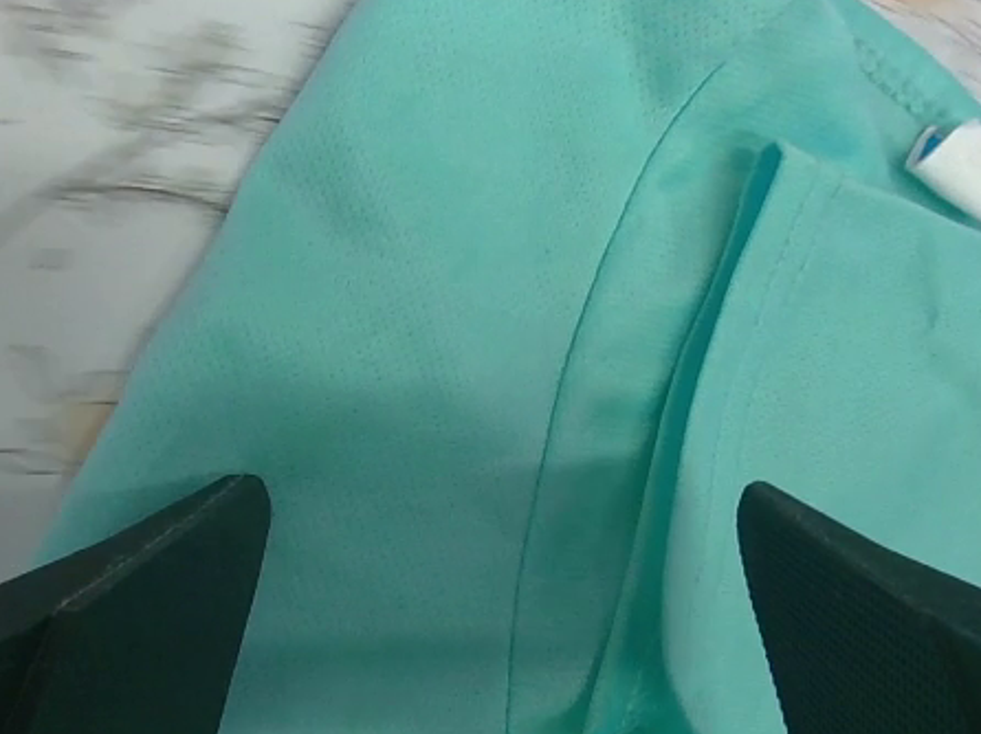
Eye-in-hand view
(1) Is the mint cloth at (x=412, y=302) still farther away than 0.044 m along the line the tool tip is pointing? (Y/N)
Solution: N
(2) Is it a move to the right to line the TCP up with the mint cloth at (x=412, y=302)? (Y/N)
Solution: N
